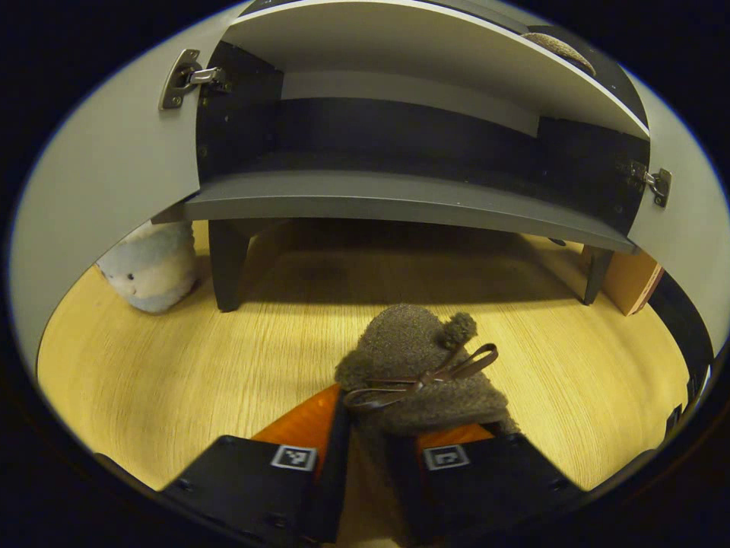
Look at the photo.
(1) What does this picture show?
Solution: A gripper with orange and black fingers holds a fuzzy brown plush toy with a ribbon bow in front of an open, empty cabinet on short legs.
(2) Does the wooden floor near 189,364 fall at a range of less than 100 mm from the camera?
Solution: no
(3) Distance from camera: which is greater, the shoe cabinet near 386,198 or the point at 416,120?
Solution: The point at 416,120, it's more distant.
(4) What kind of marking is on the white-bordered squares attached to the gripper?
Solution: Black-and-white square tag patterns
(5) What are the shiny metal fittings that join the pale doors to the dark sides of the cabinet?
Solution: Hinges
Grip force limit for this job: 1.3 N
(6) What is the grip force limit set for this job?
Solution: 1.3 N
